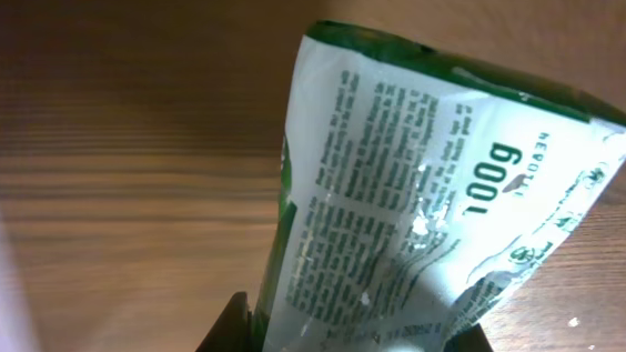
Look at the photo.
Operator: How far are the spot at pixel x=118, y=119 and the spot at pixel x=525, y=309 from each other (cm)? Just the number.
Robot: 20.3
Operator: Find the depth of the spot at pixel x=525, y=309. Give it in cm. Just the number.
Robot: 17.1
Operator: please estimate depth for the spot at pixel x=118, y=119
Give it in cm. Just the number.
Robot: 14.5
